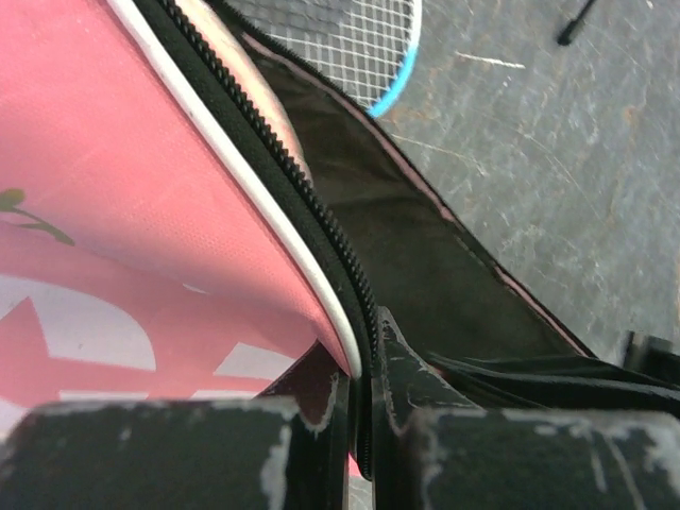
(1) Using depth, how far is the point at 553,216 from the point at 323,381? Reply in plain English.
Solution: As the crow flies, the point at 553,216 to the point at 323,381 is 34.1 centimetres.
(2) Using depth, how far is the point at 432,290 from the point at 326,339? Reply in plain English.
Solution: As the crow flies, the point at 432,290 to the point at 326,339 is 23.1 centimetres.
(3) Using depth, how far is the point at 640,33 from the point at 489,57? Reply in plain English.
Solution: As the crow flies, the point at 640,33 to the point at 489,57 is 20.4 centimetres.
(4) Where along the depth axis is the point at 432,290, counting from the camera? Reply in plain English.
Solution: The point at 432,290 lies at roughly 31.4 centimetres from the camera.
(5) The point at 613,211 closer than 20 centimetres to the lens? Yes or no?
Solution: No.
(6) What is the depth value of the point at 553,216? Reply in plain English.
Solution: The camera sees the point at 553,216 at a depth of 37.0 centimetres.
